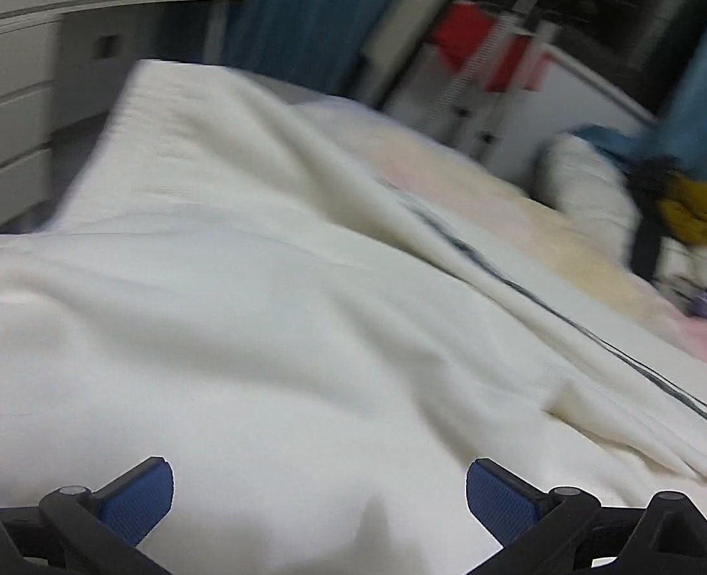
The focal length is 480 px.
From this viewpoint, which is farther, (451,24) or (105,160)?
(451,24)

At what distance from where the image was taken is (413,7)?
1.225 metres

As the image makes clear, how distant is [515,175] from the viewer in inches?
65.95

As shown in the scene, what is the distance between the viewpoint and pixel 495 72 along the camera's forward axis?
1.446 meters

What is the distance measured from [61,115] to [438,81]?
4.545ft

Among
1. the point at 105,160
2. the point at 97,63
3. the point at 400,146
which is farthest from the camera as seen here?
the point at 97,63

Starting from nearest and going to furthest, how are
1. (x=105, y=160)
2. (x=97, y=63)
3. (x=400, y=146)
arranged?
(x=105, y=160) < (x=400, y=146) < (x=97, y=63)

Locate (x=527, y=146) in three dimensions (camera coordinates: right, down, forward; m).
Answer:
(0.634, -0.526, 1.627)

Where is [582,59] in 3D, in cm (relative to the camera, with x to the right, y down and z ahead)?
(83.2, -85.0, 147.0)

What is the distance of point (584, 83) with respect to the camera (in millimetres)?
1461

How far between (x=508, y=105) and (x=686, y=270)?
697 mm

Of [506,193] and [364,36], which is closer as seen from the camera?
[506,193]

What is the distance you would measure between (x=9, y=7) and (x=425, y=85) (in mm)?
1344

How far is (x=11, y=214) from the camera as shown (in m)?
1.011

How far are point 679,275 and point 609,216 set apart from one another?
0.257 m

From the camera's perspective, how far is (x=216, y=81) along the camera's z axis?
0.342 metres

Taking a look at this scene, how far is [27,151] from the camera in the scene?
0.977 m

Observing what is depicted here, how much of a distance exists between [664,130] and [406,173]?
1.274 meters

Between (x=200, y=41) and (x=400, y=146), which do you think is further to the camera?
(x=200, y=41)

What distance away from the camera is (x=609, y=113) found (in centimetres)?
146.4

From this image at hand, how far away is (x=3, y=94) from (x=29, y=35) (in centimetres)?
14.6

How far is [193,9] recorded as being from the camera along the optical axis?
168.3 centimetres

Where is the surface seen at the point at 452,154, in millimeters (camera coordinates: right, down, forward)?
(141, -191, 661)
